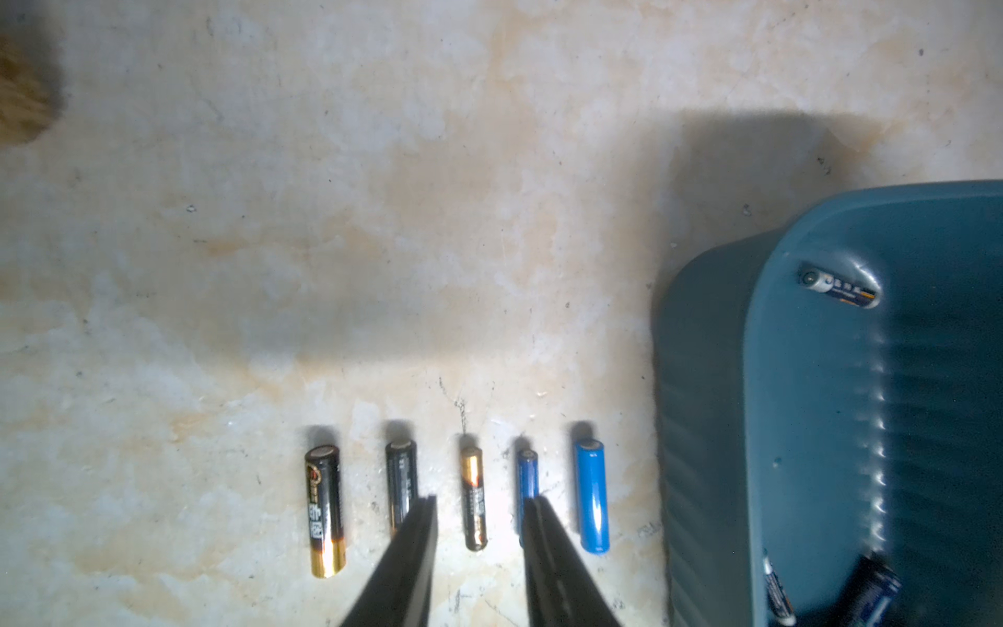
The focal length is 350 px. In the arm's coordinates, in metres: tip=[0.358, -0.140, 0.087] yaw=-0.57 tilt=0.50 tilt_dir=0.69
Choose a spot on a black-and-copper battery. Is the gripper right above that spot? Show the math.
Black-and-copper battery: at (325, 455)
Going straight down, the gripper lands at: (465, 429)
Error right in the image ~ -0.060 m
Error up in the image ~ -0.005 m
Image right, in the arm's axes = (cos(yaw), sin(yaw)) = (cos(-0.57), sin(-0.57)) = (0.842, -0.540)
Image up, in the arm's axes = (-sin(yaw), cos(yaw)) = (0.540, 0.842)
Move = error right * image right + error up * image up = -0.060 * (0.842, -0.540) + (-0.005) * (0.540, 0.842) = (-0.053, 0.028) m
Goal = tip + move = (0.358, -0.140) + (-0.053, 0.028) = (0.305, -0.112) m
Distance to move = sqrt((-0.053)**2 + 0.028**2) = 0.060 m
Lined up (within 0.02 m)? 0.060 >= 0.02, so no
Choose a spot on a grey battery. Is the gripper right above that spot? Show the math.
Grey battery: at (816, 279)
Going straight down, the gripper lands at: (465, 429)
Error right in the image ~ 0.181 m
Error up in the image ~ 0.066 m
Image right, in the arm's axes = (cos(yaw), sin(yaw)) = (cos(-0.57), sin(-0.57)) = (0.842, -0.540)
Image up, in the arm's axes = (-sin(yaw), cos(yaw)) = (0.540, 0.842)
Move = error right * image right + error up * image up = 0.181 * (0.842, -0.540) + 0.066 * (0.540, 0.842) = (0.188, -0.042) m
Goal = tip + move = (0.358, -0.140) + (0.188, -0.042) = (0.546, -0.182) m
Distance to move = sqrt(0.188**2 + (-0.042)**2) = 0.193 m
Lined up (within 0.02 m)? 0.193 >= 0.02, so no
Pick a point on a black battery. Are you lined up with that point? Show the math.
Black battery: at (402, 451)
Going straight down, the gripper lands at: (465, 429)
Error right in the image ~ -0.028 m
Error up in the image ~ -0.004 m
Image right, in the arm's axes = (cos(yaw), sin(yaw)) = (cos(-0.57), sin(-0.57)) = (0.842, -0.540)
Image up, in the arm's axes = (-sin(yaw), cos(yaw)) = (0.540, 0.842)
Move = error right * image right + error up * image up = -0.028 * (0.842, -0.540) + (-0.004) * (0.540, 0.842) = (-0.026, 0.012) m
Goal = tip + move = (0.358, -0.140) + (-0.026, 0.012) = (0.332, -0.128) m
Distance to move = sqrt((-0.026)**2 + 0.012**2) = 0.029 m
Lined up (within 0.02 m)? 0.029 >= 0.02, so no
